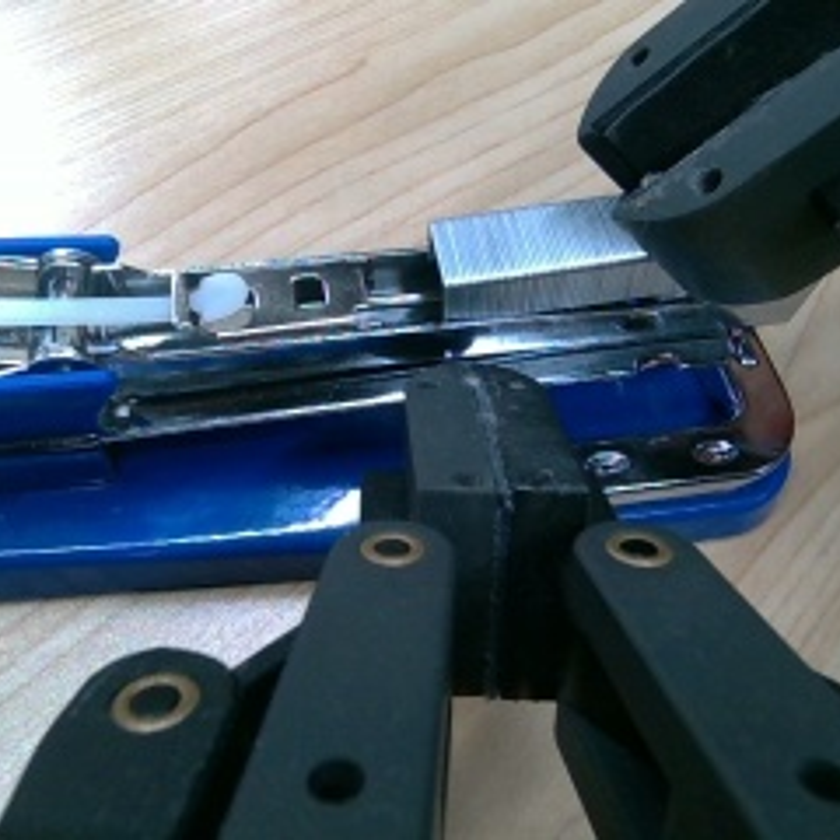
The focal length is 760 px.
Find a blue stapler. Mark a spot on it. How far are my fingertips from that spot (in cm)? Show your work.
Where the fingertips would meet: at (460, 434), depth ≈ 11.2 cm
Blue stapler: at (148, 411), depth ≈ 10.1 cm
Ahead = object depth - fingertip depth = 10.1 - 11.2 = -1.1 cm
Right of the fingertips ≈ -4.2 cm
Down from the fingertips ≈ -0.3 cm
Total distance = √(ahead² + right² + down²) = √((-1.1)² + (-4.2)² + (-0.3)²) = 4.4 cm
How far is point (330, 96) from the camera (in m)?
0.18
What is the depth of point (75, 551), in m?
0.10
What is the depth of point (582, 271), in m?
0.10
